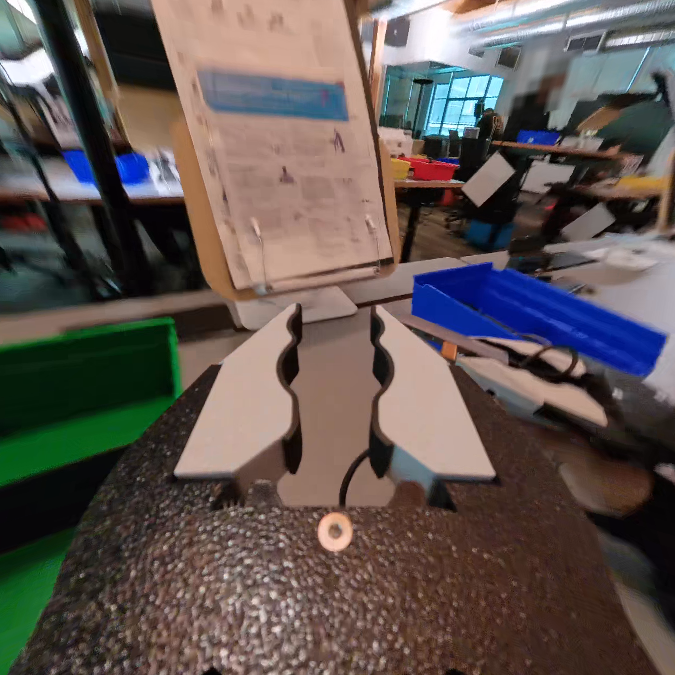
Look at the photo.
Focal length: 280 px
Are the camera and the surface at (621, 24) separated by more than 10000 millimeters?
no
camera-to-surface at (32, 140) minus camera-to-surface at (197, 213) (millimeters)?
1630 millimeters more distance.
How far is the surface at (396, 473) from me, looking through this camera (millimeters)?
About 72 millimeters.
